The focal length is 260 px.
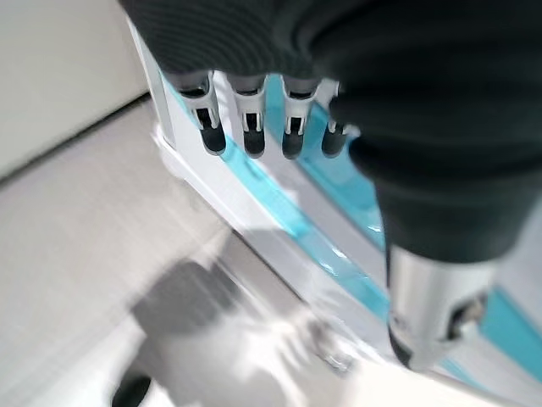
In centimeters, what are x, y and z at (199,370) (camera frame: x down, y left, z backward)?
(31.8, 14.5, -57.3)

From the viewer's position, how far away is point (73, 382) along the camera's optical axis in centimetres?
51.5

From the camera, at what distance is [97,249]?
570 millimetres

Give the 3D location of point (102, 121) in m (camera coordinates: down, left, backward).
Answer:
(-0.240, 0.380, -0.616)

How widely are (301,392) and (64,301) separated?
552 millimetres

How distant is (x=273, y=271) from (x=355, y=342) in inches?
9.10

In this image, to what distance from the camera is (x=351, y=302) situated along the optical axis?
1.451 feet

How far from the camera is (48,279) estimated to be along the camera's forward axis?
1.770 ft

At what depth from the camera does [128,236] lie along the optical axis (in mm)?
587

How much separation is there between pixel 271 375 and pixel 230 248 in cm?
30.6

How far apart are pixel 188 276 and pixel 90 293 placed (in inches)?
7.72

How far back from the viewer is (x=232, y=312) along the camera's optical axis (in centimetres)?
60.8

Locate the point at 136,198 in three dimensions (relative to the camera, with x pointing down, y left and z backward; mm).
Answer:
(-59, 297, -605)

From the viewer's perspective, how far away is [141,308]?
568 millimetres

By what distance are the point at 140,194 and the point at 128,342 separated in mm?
321

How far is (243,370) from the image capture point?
0.59 m

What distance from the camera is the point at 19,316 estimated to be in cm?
51.4

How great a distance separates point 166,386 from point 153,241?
1.010 ft
